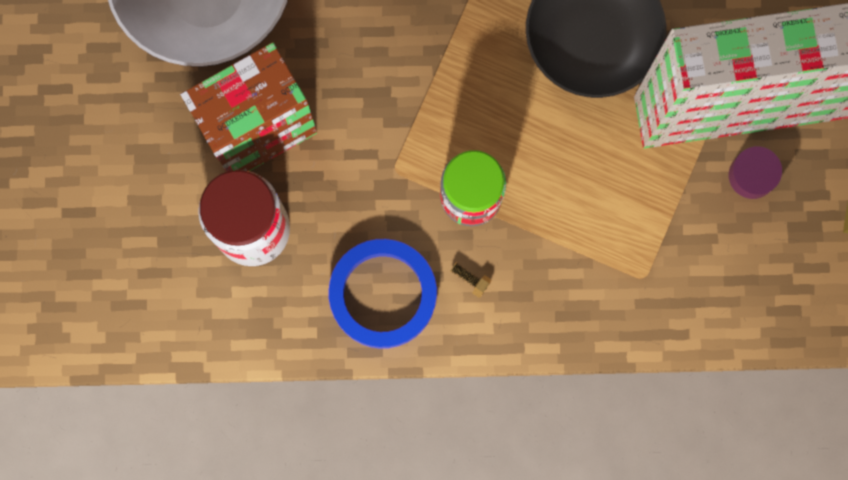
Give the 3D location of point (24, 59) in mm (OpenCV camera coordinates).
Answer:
(-395, -179, 1760)

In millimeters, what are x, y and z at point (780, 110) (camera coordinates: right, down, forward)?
(330, -120, 1645)

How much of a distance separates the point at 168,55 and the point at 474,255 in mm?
353

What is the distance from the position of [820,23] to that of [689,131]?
9.09 inches

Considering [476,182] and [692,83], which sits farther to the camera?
[476,182]

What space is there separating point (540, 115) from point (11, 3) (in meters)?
0.536

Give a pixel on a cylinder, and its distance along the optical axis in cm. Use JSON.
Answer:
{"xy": [755, 172], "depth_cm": 171.7}

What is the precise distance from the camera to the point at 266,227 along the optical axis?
5.216 ft

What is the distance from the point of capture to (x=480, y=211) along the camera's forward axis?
1653 millimetres

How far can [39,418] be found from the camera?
2472 mm

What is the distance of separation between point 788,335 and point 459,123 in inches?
14.98

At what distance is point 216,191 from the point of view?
5.228ft

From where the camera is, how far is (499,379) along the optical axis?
97.60 inches

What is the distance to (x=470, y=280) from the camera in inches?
67.67

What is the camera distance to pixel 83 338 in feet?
5.659

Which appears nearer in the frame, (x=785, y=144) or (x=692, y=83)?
(x=692, y=83)

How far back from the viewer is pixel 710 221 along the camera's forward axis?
1.740m

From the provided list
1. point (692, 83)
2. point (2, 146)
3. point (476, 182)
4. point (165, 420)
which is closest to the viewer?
point (692, 83)
